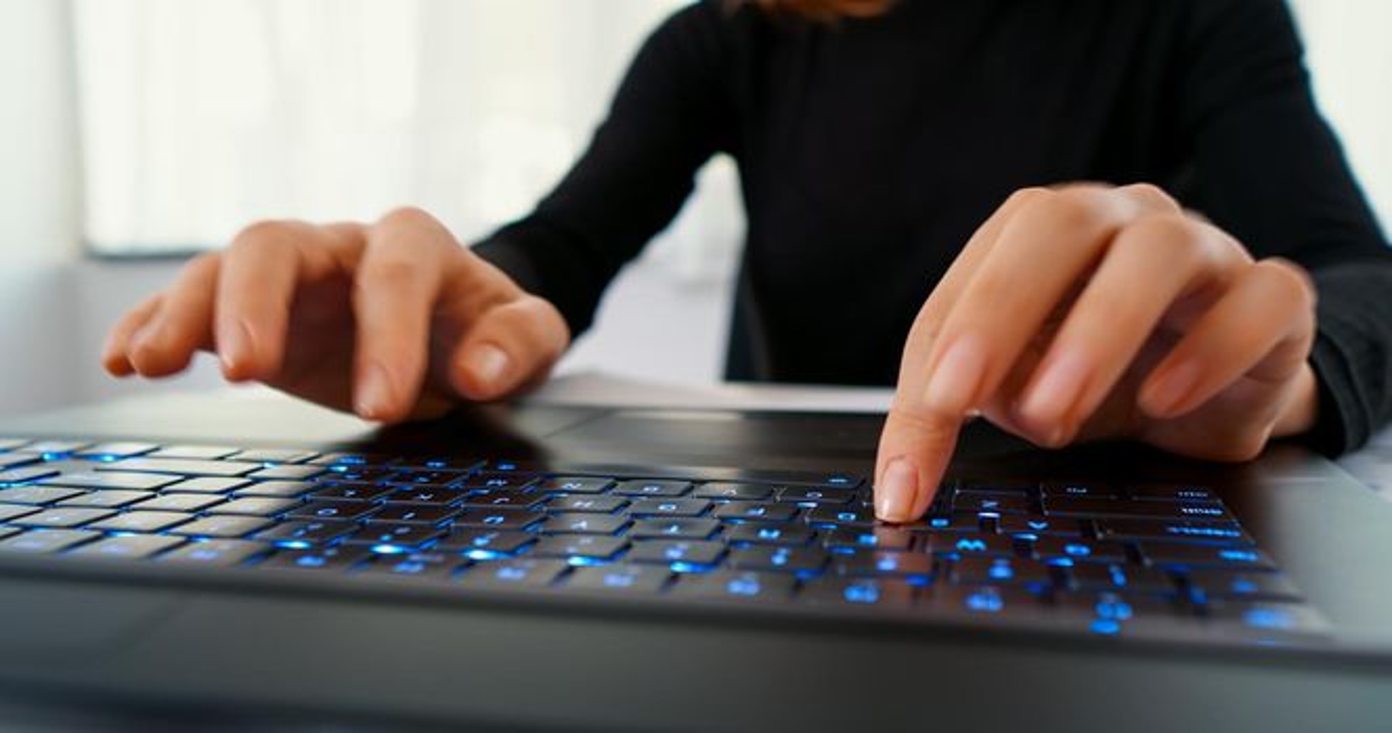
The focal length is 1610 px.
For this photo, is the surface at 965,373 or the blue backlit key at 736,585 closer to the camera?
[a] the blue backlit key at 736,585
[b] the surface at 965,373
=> [a]
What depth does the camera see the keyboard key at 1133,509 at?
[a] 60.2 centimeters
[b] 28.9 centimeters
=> [b]
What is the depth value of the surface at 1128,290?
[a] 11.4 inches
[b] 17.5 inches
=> [a]
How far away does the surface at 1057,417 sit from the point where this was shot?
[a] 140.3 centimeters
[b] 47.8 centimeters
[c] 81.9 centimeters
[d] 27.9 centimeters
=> [d]
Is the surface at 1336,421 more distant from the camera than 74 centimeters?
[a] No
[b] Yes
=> [a]
